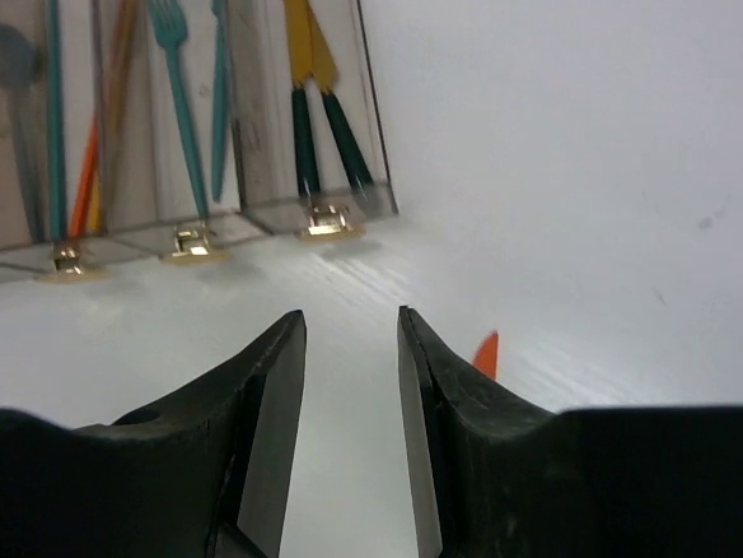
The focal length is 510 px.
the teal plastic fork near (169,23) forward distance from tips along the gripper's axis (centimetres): 27.0
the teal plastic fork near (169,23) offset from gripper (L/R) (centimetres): 13.3 to the left
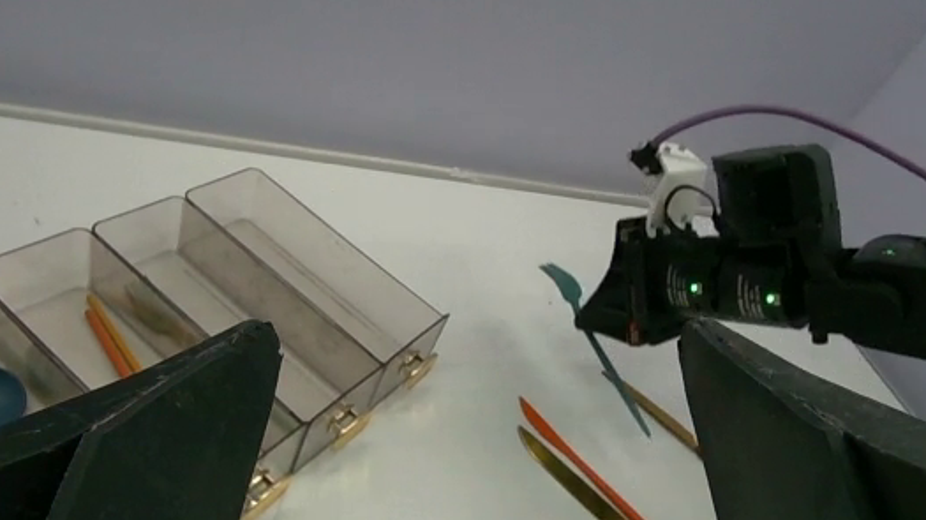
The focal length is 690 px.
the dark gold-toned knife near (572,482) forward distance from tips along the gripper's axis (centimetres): 12.9
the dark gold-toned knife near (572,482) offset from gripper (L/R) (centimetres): 6.2 to the right
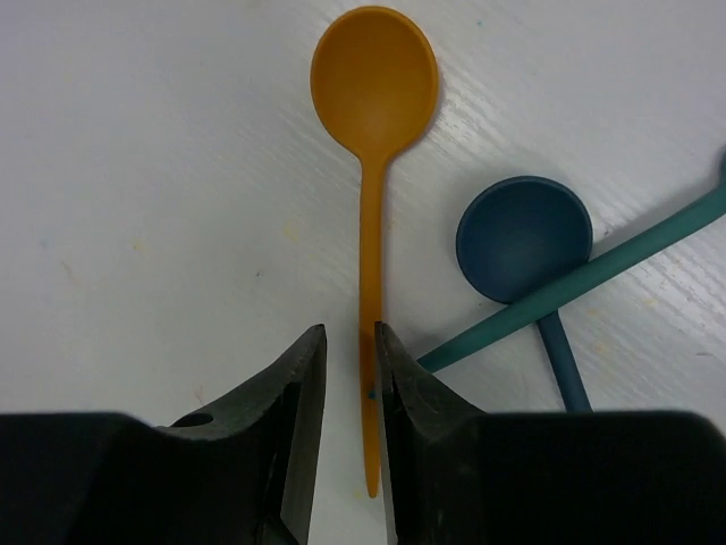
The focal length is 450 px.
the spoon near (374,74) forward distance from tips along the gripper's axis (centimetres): 6.0
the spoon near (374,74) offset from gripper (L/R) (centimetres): 0.9 to the right
